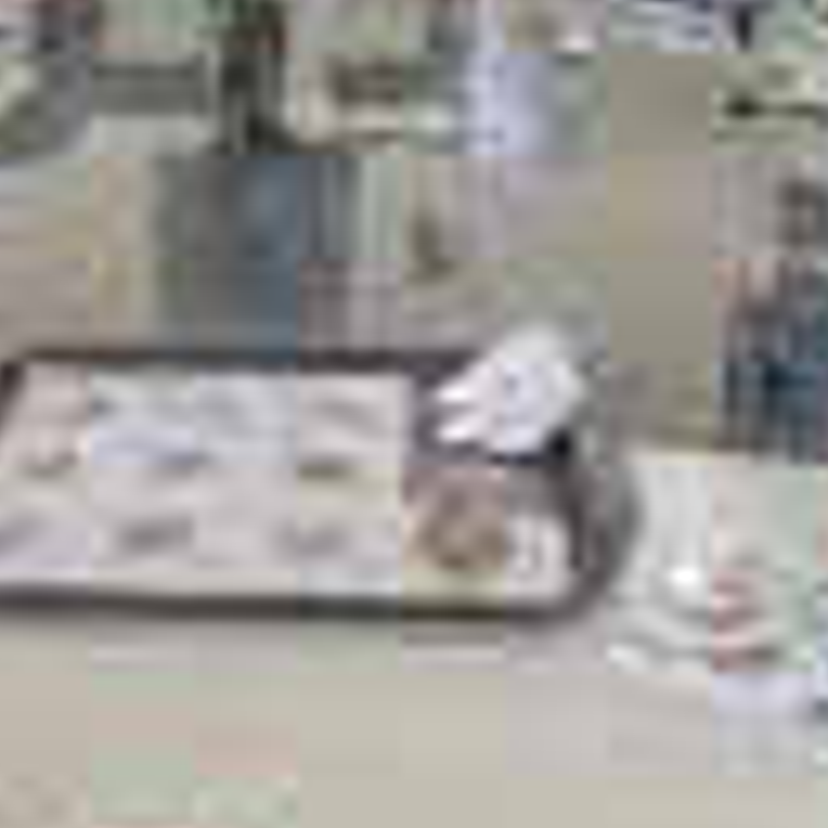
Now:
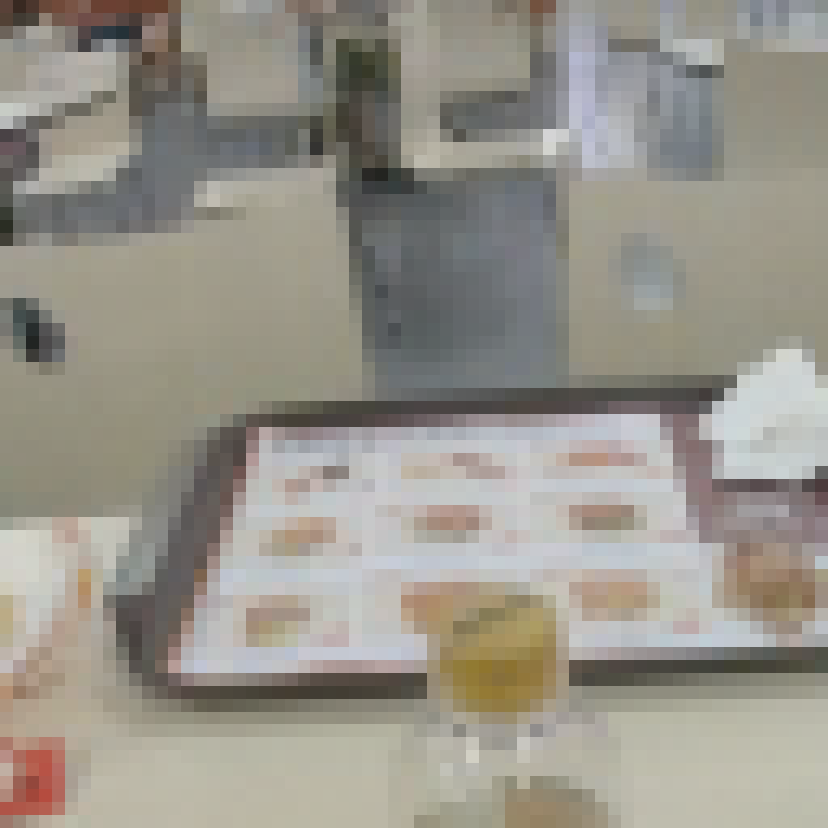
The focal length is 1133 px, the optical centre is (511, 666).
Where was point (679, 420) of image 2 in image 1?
[421, 386]
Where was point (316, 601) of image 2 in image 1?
[44, 523]
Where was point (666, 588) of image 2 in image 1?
[360, 537]
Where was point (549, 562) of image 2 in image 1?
[260, 505]
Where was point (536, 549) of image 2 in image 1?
[252, 492]
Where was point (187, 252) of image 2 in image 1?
[12, 191]
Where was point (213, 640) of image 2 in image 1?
out of view
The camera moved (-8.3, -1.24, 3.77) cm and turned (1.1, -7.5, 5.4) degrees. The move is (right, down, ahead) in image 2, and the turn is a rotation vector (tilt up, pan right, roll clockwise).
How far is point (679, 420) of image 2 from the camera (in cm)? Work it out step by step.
Same point in image 1: (421, 386)
Lens distortion: small
With the camera's turn undone = (421, 386) rotated by (-1.1, 7.5, -5.4) degrees = (545, 413)
Parallax in x = 545 − 679 = -134 px
Pixels from centre = 545 − 511 = 34 px
Depth = (focal length × move right − pixels from centre × move ahead) ÷ parallax = (1133 × (-8.3) − 34 × 3.77) ÷ (-134) = (-9403.9 − 128.18) ÷ (-134) = -9532.08 ÷ (-134) = 71.1 cm
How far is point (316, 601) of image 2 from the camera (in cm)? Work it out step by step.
Same point in image 1: (44, 523)
Lens distortion: too large to triangulate
Depth ≈ 57.8 cm
